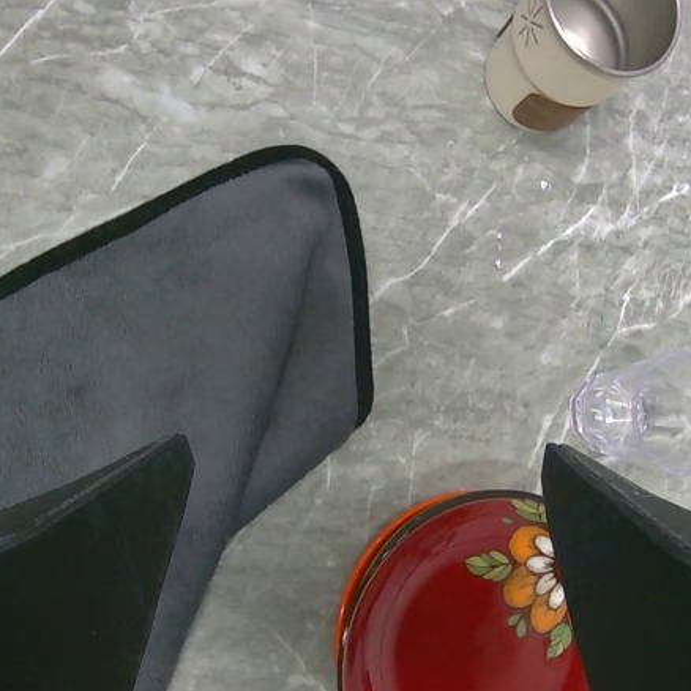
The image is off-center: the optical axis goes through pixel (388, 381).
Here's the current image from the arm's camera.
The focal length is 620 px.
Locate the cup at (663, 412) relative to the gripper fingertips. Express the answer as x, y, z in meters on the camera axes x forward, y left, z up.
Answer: [0.245, -0.182, -0.003]
